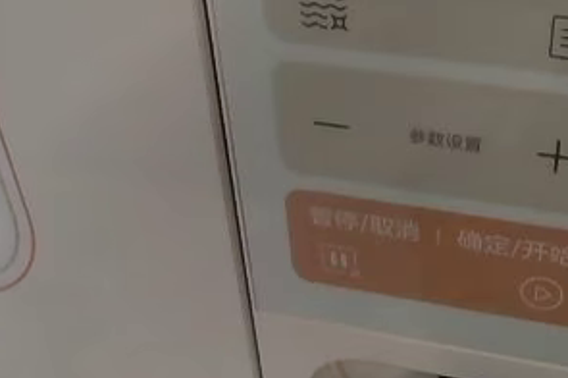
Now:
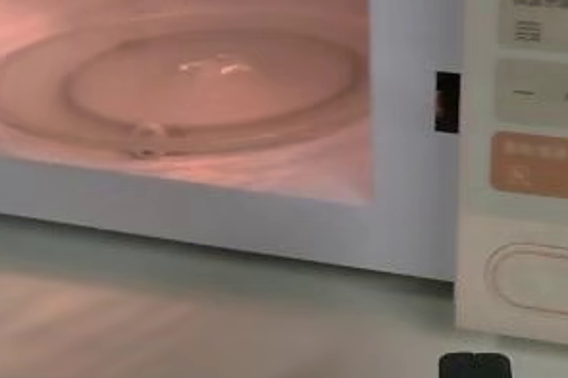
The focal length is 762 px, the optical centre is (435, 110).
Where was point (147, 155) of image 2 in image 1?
out of view
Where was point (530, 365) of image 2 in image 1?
out of view
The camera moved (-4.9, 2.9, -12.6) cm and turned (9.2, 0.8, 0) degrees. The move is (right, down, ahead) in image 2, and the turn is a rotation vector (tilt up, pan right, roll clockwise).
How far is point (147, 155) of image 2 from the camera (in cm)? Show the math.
Same point in image 1: out of view, so can't triangulate
Estimated depth ≈ 35.5 cm
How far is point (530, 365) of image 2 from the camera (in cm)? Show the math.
Same point in image 1: out of view, so can't triangulate
Estimated depth ≈ 29.9 cm
